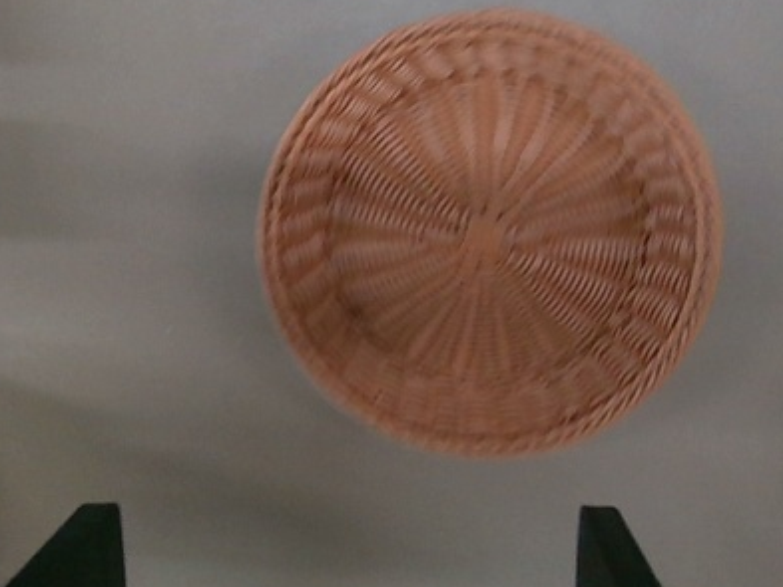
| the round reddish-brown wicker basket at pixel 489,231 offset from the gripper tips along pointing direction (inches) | 14.9 |
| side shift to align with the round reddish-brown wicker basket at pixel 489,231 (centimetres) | 6.6 to the right |
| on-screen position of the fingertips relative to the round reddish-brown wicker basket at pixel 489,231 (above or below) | below |
